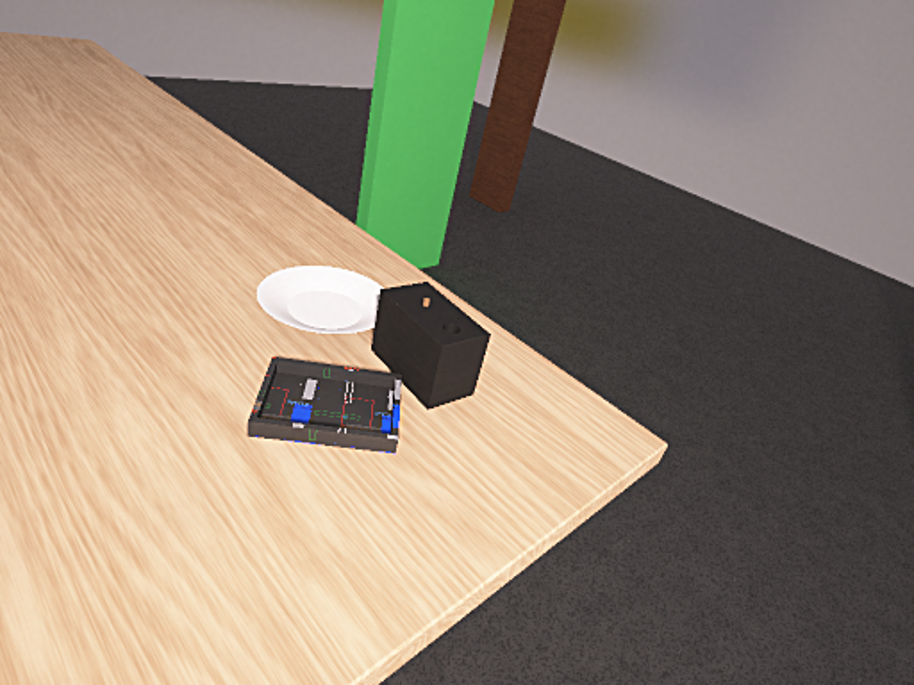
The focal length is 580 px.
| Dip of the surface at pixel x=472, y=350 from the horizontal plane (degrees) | 90 |
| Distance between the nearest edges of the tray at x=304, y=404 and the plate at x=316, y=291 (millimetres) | 48 |
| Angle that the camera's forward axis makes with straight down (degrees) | 58 |
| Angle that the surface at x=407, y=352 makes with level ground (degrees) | 90 |
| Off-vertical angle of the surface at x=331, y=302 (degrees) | 90 |
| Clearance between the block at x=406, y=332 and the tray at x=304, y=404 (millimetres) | 7 |
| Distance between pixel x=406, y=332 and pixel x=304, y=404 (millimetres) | 117 |
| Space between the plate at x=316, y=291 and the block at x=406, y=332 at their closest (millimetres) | 11 |
